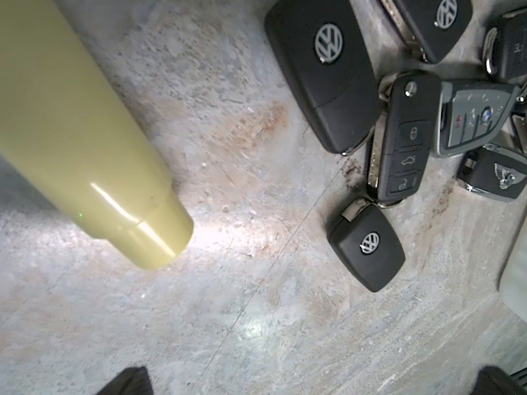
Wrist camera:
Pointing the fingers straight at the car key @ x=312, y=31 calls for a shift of 0.002 meters to the right and 0.084 meters up.
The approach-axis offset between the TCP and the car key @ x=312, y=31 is 0.067 meters.
